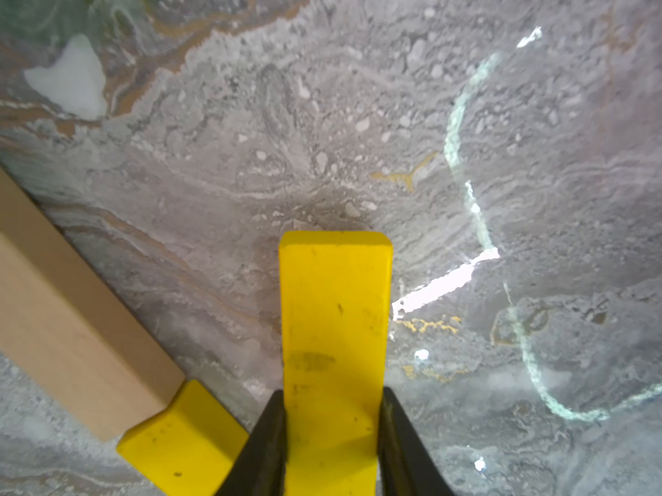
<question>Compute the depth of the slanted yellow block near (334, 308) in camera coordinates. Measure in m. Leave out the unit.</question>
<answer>0.075</answer>
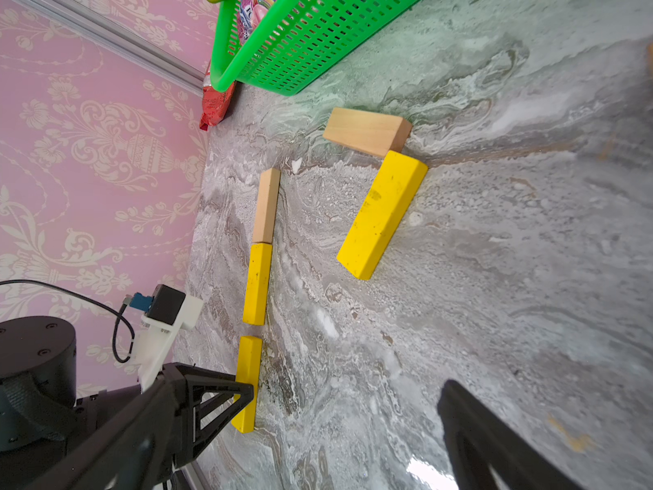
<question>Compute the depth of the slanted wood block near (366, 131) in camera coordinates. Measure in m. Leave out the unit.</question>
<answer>0.233</answer>
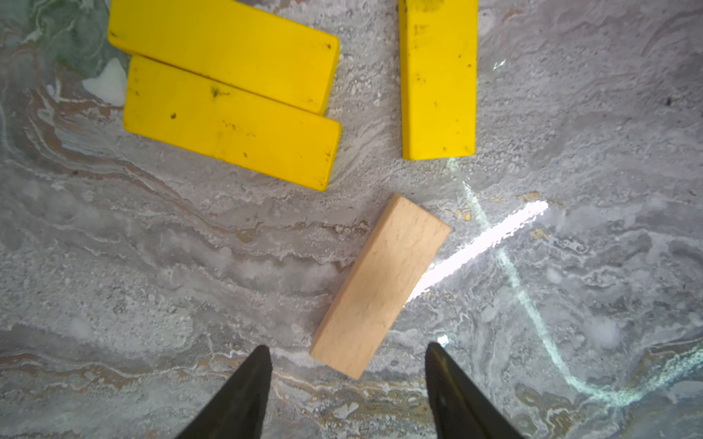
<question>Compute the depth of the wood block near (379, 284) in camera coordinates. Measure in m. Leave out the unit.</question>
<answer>0.122</answer>
